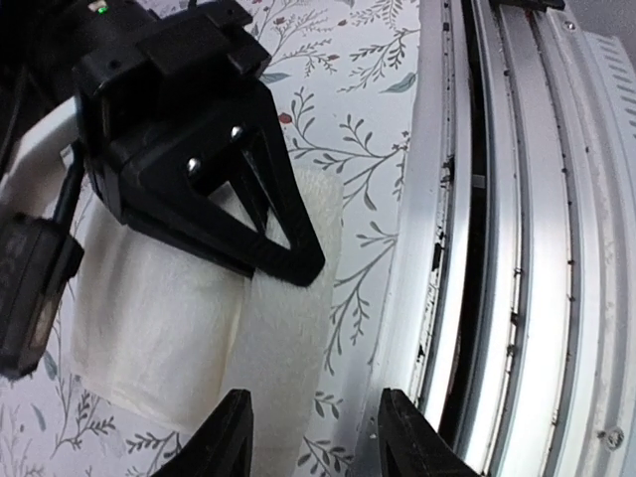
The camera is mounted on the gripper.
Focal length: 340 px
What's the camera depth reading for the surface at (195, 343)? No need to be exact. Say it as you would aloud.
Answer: Fifteen centimetres.
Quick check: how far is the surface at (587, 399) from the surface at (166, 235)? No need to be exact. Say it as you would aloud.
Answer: Twenty centimetres.
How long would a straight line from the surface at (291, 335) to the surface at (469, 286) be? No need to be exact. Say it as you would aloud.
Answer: Nine centimetres.
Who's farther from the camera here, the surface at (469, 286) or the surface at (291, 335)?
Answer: The surface at (469, 286).
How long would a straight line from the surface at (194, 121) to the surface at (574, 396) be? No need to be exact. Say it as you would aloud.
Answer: Nineteen centimetres.
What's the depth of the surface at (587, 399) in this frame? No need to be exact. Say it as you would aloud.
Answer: Eleven centimetres.
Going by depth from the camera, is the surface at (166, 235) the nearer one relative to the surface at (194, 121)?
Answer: No.
